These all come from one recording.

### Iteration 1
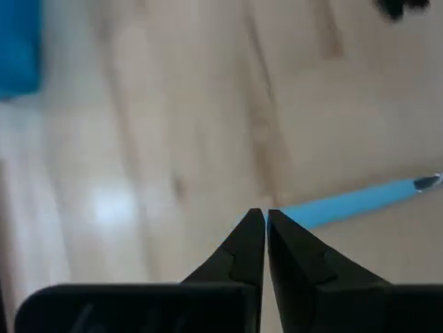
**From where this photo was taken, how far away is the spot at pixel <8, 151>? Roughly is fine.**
About 33 cm.


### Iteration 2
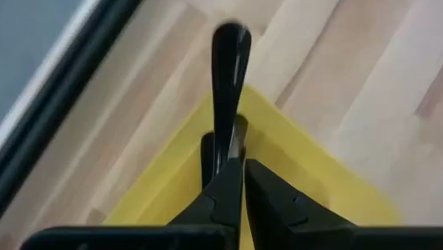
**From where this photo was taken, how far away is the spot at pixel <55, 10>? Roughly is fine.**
About 106 cm.

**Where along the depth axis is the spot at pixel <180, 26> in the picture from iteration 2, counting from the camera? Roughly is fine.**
About 22 cm.


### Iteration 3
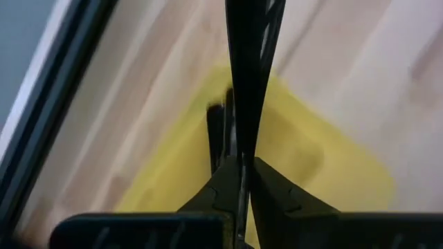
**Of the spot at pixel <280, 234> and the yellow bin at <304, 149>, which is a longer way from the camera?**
The yellow bin at <304, 149>.

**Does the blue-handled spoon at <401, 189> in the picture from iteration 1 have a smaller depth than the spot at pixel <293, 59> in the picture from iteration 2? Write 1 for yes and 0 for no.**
1

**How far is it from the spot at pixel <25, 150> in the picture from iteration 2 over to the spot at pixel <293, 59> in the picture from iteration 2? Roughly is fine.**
About 22 cm.

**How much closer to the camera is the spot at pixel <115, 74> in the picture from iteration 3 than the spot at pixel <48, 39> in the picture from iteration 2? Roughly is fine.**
88 cm.

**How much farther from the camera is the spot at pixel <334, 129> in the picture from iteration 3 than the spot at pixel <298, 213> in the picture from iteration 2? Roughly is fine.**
12 cm.

